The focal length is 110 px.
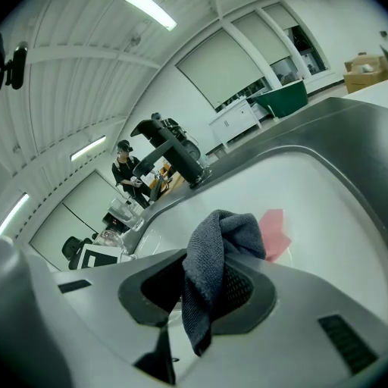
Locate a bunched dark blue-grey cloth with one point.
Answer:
[216,249]

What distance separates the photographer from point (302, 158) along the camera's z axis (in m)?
0.114

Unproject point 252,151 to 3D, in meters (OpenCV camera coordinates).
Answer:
(0.117, -0.086, 0.208)

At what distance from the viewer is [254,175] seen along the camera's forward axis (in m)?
0.181

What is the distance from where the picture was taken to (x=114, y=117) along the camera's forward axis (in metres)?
2.678

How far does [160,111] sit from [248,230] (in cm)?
381.1

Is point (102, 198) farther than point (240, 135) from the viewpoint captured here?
Yes

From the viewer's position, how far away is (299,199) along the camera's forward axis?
0.100m

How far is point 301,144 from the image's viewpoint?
12.2 centimetres

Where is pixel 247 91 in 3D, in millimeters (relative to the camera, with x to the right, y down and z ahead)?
(1299, -2555, 2096)

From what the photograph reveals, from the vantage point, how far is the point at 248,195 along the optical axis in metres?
0.171

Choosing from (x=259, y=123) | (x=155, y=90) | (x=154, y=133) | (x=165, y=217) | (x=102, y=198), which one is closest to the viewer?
(x=154, y=133)

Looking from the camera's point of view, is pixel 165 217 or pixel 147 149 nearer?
pixel 165 217

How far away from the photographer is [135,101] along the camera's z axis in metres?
2.582

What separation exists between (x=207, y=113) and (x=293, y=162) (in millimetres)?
3341

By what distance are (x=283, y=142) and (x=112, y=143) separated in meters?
5.054

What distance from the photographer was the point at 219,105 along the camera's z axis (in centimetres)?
251.7

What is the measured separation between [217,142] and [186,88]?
5.596 ft
